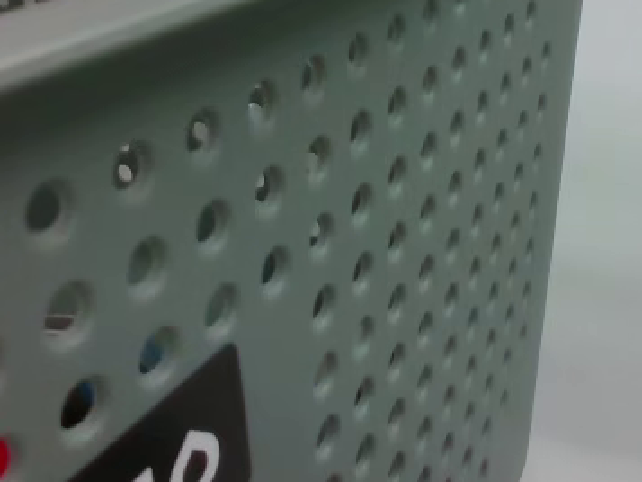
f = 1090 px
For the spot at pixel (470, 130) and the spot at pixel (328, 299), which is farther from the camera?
It would be the spot at pixel (470, 130).
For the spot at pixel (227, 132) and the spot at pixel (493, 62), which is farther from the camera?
It would be the spot at pixel (493, 62).
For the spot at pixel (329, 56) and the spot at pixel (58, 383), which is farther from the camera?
It would be the spot at pixel (329, 56).
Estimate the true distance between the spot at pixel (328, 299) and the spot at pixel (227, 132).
Roughly 3.7 cm in a straight line.
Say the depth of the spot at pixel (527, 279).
22.1 cm, roughly.
